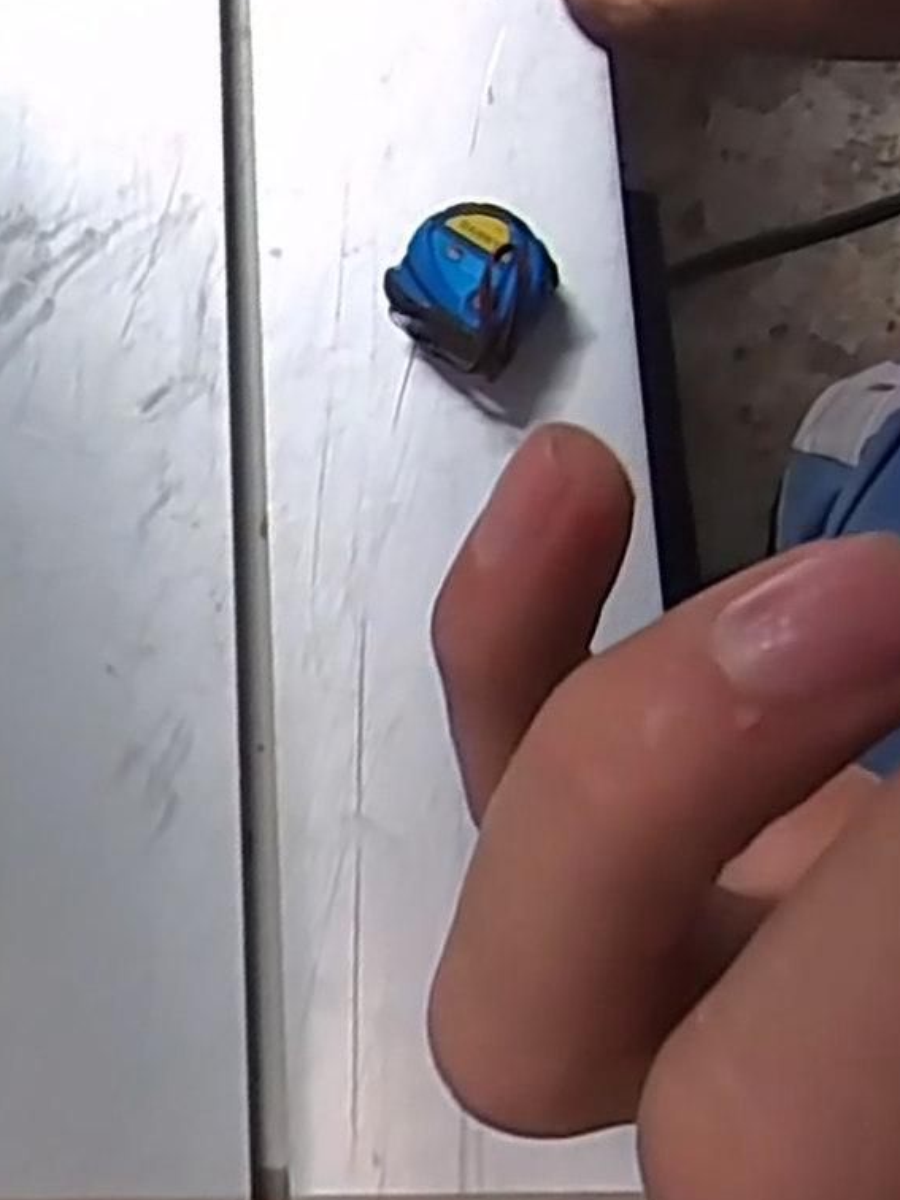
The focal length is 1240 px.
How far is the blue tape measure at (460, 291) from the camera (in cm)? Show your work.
Opposite edges: (521, 219), (424, 354)
Physical size ≈ 8.9 cm
Size in pixels = √((521 − 424)² + (354 − 219)²) = 166 px
Distance from the camera = focal length × physical size ÷ size in pixels = 1240 × 8.9 ÷ 166 = 66.5 cm
